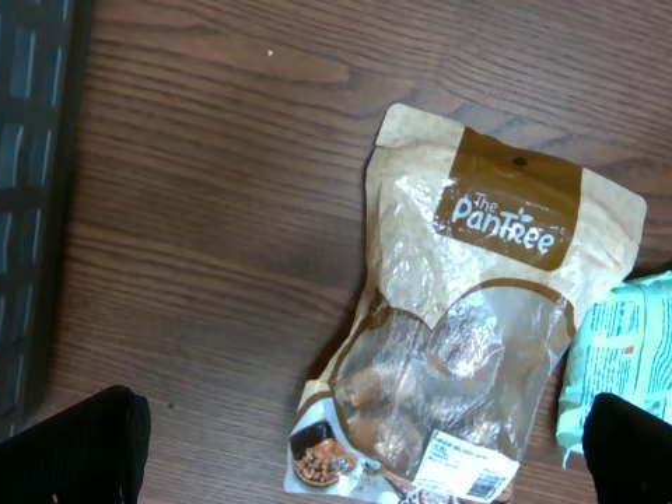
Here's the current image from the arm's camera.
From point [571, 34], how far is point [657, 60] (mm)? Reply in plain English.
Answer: Between point [571, 34] and point [657, 60], the distance is 53 mm.
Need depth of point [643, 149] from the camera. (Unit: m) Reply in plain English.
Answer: The z-distance from the camera to point [643, 149] is 0.255 m.
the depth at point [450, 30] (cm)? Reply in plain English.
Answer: The estimated depth of point [450, 30] from the camera is 24.7 cm.
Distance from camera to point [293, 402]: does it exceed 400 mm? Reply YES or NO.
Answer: NO
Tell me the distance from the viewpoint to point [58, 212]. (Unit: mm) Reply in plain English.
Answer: The range from the camera to point [58, 212] is 239 mm.
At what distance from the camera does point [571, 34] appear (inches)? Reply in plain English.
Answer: The z-distance from the camera to point [571, 34] is 9.7 in.
